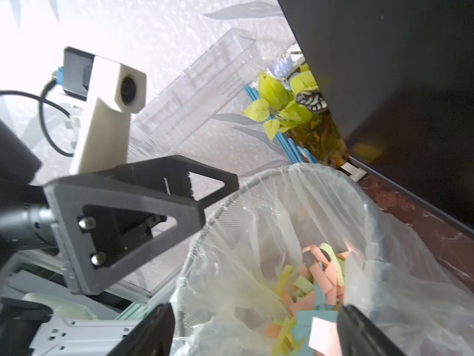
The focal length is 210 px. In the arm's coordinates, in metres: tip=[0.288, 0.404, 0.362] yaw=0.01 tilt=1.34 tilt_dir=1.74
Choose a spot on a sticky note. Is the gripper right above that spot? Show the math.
Sticky note: at (301, 282)
Going straight down, the gripper lands at: (323, 353)
Gap right in the picture ~ -0.080 m
Gap up in the picture ~ 0.139 m
Picture right, in the arm's axes = (cos(yaw), sin(yaw)) = (cos(0.01), sin(0.01)) = (1.000, 0.010)
Picture up, in the arm's axes = (-sin(yaw), cos(yaw)) = (-0.010, 1.000)
Move = gap right * picture right + gap up * picture up = -0.080 * (1.000, 0.010) + 0.139 * (-0.010, 1.000) = (-0.081, 0.138) m
New position = tip + move = (0.288, 0.404) + (-0.081, 0.138) = (0.207, 0.542) m
Distance to move = sqrt((-0.081)**2 + 0.138**2) = 0.160 m
Lined up (within 0.02 m)? 0.160 >= 0.02, so no
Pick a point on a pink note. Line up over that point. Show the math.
Pink note: at (318, 274)
Going straight down, the gripper lands at: (323, 353)
Gap right in the picture ~ -0.050 m
Gap up in the picture ~ 0.148 m
Picture right, in the arm's axes = (cos(yaw), sin(yaw)) = (cos(0.01), sin(0.01)) = (1.000, 0.010)
Picture up, in the arm's axes = (-sin(yaw), cos(yaw)) = (-0.010, 1.000)
Move = gap right * picture right + gap up * picture up = -0.050 * (1.000, 0.010) + 0.148 * (-0.010, 1.000) = (-0.051, 0.147) m
New position = tip + move = (0.288, 0.404) + (-0.051, 0.147) = (0.237, 0.551) m
Distance to move = sqrt((-0.051)**2 + 0.147**2) = 0.156 m
Lined up to begin with (within 0.02 m)? 0.156 >= 0.02, so no
